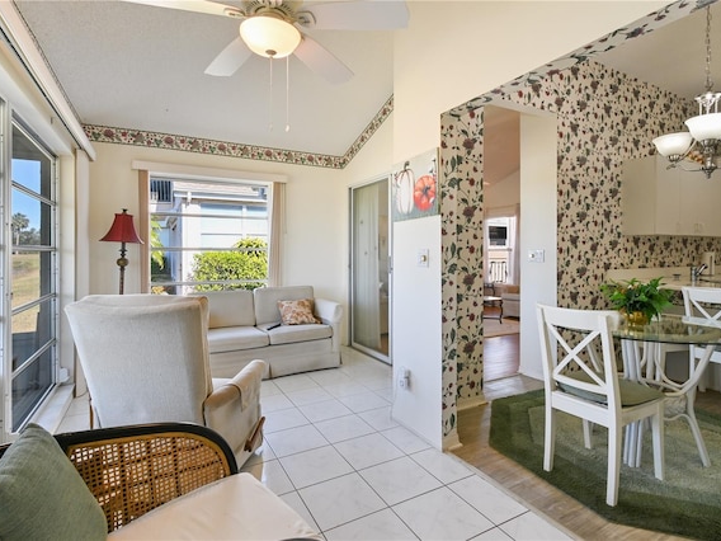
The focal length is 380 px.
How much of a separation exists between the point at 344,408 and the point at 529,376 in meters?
1.90

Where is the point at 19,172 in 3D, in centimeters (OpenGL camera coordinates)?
(-221, 64, -256)

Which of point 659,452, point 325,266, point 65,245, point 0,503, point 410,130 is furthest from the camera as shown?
point 325,266

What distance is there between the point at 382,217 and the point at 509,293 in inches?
165

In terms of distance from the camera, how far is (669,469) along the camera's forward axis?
6.78ft

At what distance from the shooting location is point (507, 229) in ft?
27.6

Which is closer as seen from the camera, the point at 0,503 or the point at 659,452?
the point at 0,503

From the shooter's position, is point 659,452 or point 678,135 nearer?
point 659,452

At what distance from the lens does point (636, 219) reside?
3701 millimetres

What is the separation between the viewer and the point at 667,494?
6.06 feet

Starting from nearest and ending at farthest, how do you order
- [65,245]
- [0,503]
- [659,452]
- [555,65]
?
1. [0,503]
2. [555,65]
3. [659,452]
4. [65,245]

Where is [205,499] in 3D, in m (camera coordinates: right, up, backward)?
(-0.52, -0.77, -1.30)

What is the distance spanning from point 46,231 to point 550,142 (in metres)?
4.35

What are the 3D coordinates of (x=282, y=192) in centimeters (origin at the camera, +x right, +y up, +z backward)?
(-97, 98, -482)

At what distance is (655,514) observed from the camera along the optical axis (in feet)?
5.63

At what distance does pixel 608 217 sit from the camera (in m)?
3.71

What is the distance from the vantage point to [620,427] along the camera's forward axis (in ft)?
5.81

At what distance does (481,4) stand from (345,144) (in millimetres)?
2992

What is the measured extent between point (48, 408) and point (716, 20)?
19.6ft

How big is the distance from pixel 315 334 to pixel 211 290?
60.4 inches

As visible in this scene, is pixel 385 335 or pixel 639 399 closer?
pixel 639 399

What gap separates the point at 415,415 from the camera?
2.62 metres

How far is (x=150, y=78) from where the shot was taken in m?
3.37
